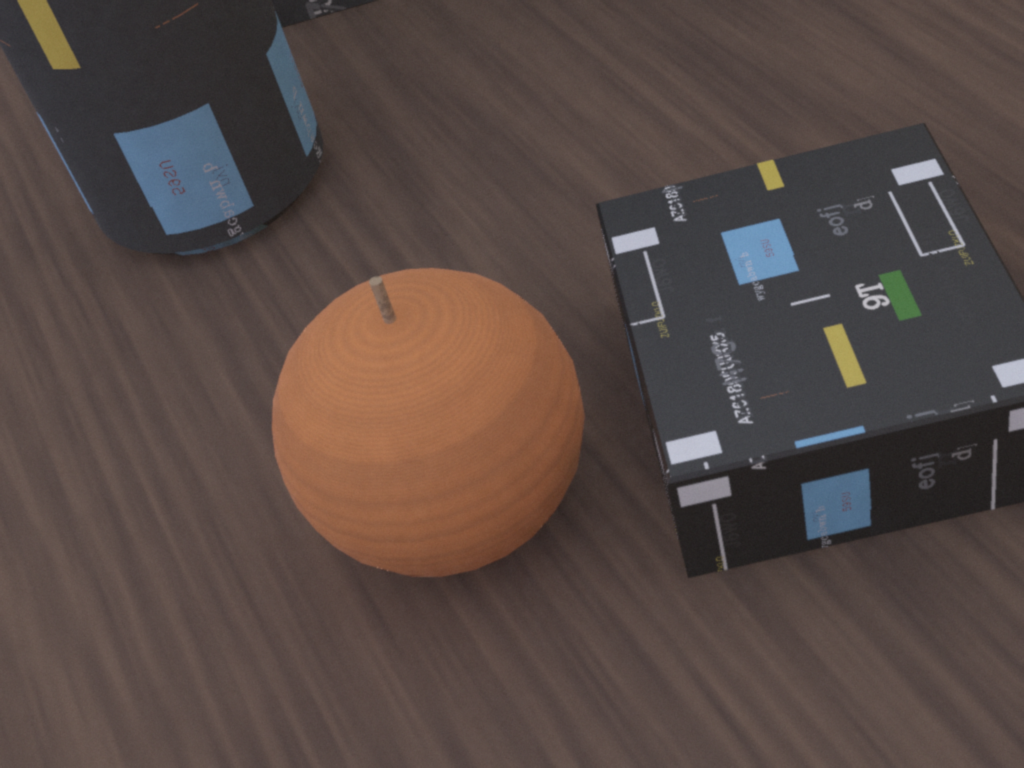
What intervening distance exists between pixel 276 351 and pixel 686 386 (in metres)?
0.126

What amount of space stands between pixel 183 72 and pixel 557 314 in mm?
111

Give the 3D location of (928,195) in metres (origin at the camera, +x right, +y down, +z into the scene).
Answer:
(0.089, -0.040, 0.308)

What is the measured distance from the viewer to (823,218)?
31.0cm

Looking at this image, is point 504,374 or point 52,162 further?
point 52,162

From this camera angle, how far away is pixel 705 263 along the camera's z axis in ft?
1.010

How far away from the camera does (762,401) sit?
27.7cm

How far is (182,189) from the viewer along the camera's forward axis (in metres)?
0.380

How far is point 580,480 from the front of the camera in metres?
0.316

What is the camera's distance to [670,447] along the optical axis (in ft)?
0.900

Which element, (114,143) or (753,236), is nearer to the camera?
(753,236)

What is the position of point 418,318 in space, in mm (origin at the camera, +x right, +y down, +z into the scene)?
(-18, -13, 275)

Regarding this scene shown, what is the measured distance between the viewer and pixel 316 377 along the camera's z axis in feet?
0.902

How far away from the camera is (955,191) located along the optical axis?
0.307 m

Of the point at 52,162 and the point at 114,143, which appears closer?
the point at 114,143

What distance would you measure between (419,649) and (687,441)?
0.232 ft

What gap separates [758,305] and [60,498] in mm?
173
